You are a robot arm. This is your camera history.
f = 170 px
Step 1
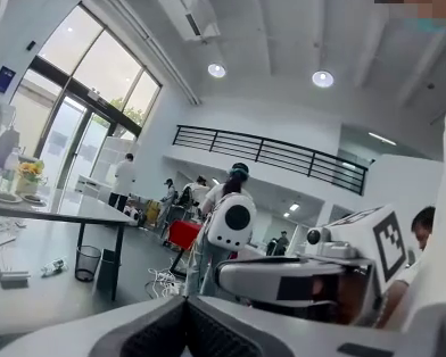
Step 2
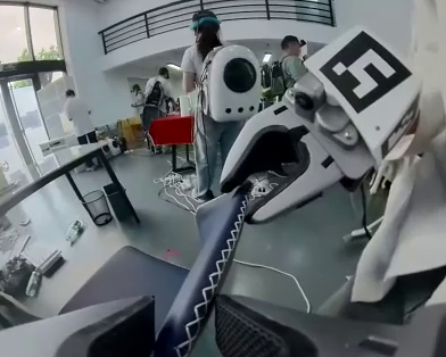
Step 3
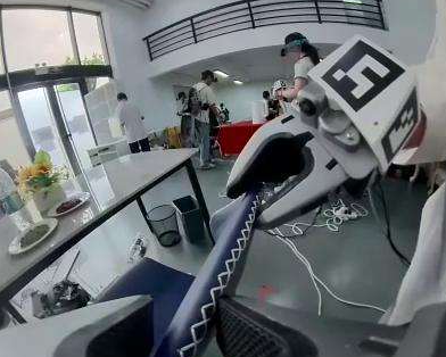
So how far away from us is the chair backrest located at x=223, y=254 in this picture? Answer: 11 cm
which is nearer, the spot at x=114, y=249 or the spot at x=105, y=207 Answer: the spot at x=105, y=207
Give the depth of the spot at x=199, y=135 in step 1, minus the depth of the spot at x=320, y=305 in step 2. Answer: 522 cm
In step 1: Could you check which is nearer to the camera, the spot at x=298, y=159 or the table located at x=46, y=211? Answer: the table located at x=46, y=211
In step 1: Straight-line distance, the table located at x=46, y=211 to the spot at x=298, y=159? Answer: 534 cm
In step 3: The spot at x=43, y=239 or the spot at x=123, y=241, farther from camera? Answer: the spot at x=123, y=241
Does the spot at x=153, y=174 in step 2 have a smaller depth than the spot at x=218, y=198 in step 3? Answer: no
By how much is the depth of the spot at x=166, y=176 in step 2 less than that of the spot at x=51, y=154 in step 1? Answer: 48 cm
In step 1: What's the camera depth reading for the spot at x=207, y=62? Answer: 555 cm
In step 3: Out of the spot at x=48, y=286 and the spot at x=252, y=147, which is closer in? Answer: the spot at x=252, y=147
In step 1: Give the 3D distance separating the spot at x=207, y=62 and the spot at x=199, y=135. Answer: 260 cm
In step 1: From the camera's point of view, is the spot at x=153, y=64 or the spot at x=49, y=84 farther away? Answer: the spot at x=153, y=64
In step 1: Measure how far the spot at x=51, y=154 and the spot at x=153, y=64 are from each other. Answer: 384 cm
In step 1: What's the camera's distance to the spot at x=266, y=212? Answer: 703 cm
